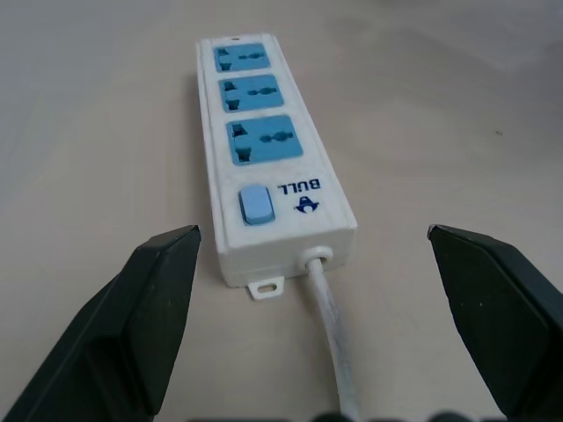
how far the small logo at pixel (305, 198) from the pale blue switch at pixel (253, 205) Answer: About 2 centimeters.
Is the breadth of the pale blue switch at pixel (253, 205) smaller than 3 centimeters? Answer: Yes.
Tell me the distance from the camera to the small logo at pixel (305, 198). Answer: About 14 centimeters.
